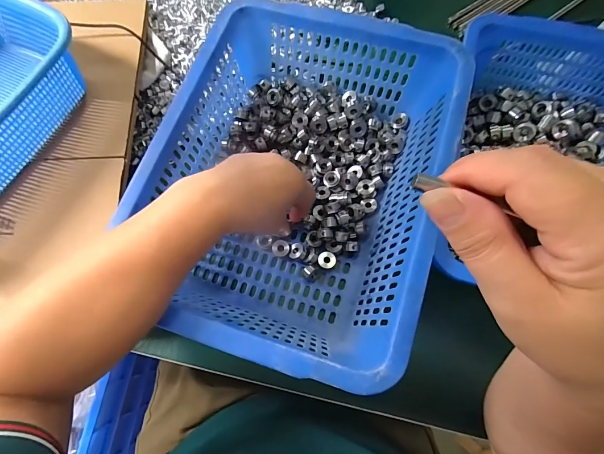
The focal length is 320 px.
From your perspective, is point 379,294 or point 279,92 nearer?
point 379,294

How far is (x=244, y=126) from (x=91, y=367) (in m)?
0.30

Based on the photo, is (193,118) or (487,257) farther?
(193,118)

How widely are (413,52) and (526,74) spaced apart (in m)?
0.17

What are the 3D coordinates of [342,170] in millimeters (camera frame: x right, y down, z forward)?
(47, -68, 404)

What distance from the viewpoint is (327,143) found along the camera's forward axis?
40.2cm

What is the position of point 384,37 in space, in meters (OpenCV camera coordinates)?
(0.085, -0.199, 0.357)

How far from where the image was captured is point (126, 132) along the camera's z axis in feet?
1.17

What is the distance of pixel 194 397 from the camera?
415 mm

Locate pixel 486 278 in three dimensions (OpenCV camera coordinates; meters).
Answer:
(0.077, 0.022, 0.141)

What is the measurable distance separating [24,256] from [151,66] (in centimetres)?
28.5

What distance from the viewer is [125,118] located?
14.37 inches

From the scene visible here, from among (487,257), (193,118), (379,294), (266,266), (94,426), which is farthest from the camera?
(94,426)

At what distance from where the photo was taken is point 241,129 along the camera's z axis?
15.76 inches

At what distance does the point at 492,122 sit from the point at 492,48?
0.283 feet

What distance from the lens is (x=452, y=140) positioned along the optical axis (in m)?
0.31

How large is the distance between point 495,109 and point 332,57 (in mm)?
199

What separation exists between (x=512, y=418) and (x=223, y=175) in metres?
0.29

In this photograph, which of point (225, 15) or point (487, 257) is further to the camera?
point (225, 15)

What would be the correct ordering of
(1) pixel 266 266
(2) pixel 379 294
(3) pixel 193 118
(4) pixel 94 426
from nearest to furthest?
(2) pixel 379 294 → (3) pixel 193 118 → (1) pixel 266 266 → (4) pixel 94 426

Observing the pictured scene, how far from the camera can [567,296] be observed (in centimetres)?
12.6

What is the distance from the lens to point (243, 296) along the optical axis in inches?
14.05

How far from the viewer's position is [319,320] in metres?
0.35
